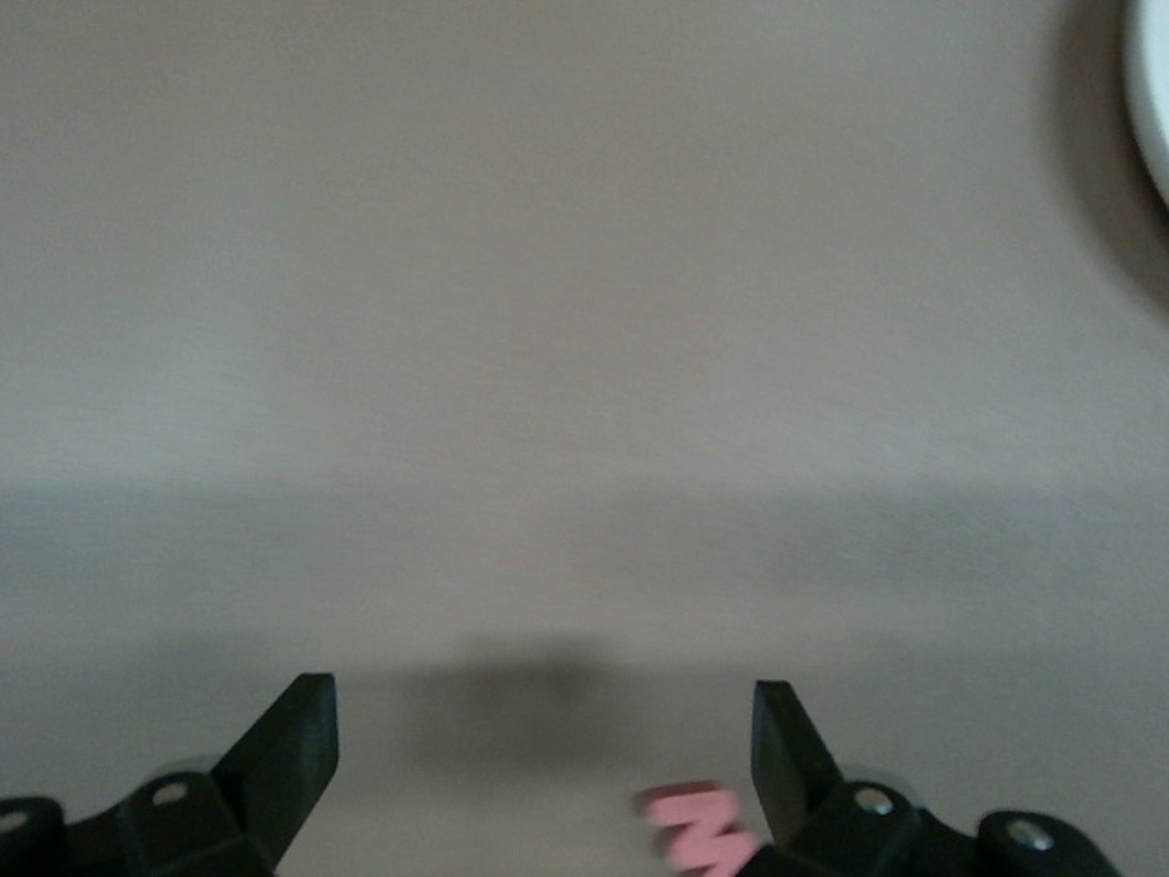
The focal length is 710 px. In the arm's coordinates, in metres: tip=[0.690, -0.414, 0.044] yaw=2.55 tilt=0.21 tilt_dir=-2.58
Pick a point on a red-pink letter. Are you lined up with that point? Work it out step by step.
Red-pink letter: at (700, 830)
Going straight down, the gripper lands at: (543, 668)
Error right in the picture ≈ 0.046 m
Error up in the picture ≈ -0.049 m
Picture right, in the arm's axes = (cos(yaw), sin(yaw)) = (cos(2.55), sin(2.55)) = (-0.830, 0.558)
Picture up, in the arm's axes = (-sin(yaw), cos(yaw)) = (-0.558, -0.830)
Move = error right * picture right + error up * picture up = 0.046 * (-0.830, 0.558) + (-0.049) * (-0.558, -0.830) = (-0.011, 0.066) m
Target = tip + move = (0.690, -0.414) + (-0.011, 0.066) = (0.679, -0.348) m
Length of the move = sqrt((-0.011)^2 + 0.066^2) = 0.067 m
Lined up (within 0.02 m)? 0.067 >= 0.02, so no
